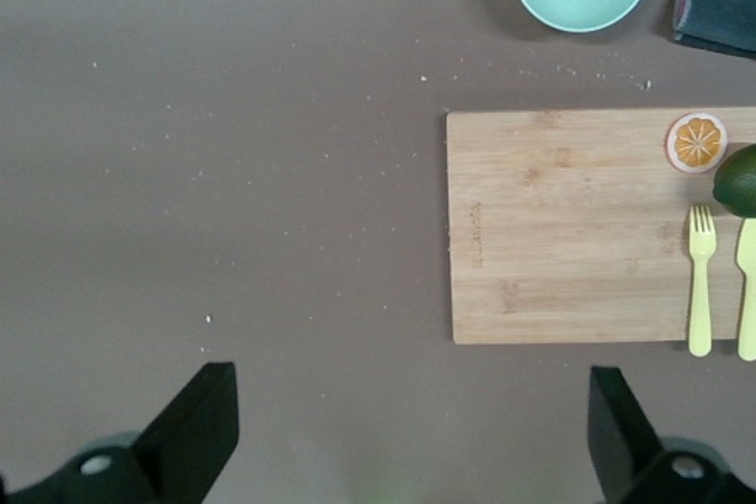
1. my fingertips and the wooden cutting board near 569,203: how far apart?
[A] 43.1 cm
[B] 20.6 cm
[A]
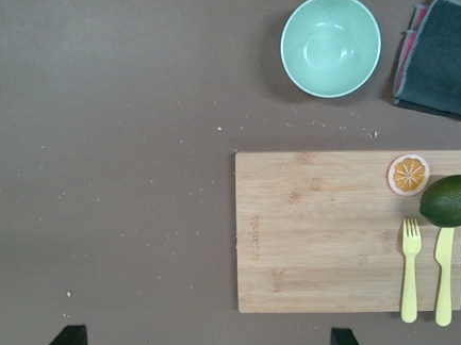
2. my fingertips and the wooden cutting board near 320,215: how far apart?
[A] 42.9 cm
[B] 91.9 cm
[A]
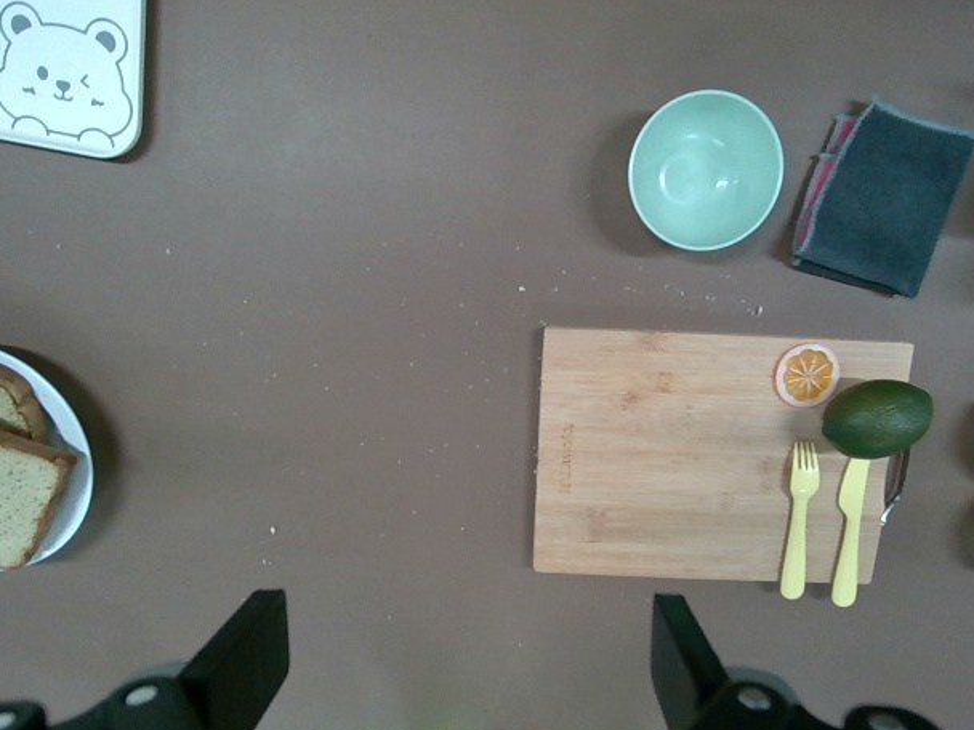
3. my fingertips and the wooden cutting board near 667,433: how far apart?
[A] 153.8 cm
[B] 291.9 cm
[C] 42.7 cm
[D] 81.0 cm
[C]
